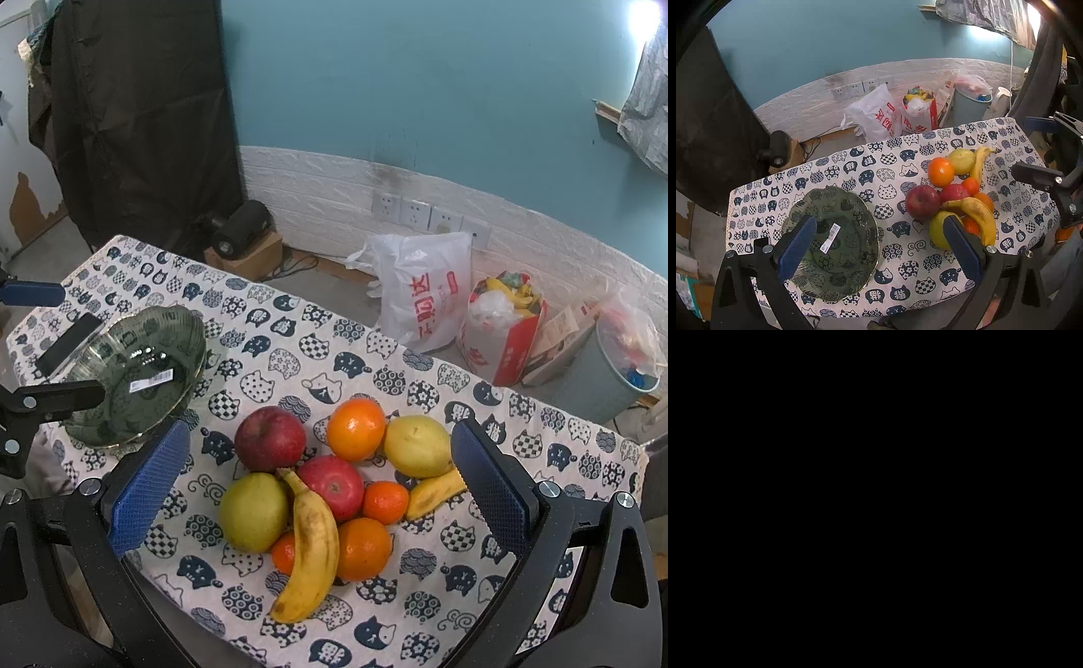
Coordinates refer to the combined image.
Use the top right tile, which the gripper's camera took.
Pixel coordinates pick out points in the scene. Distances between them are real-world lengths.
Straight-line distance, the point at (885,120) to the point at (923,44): 48.5 cm.
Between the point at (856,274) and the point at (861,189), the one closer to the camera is the point at (856,274).
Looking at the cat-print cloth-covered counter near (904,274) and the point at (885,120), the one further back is the point at (885,120).
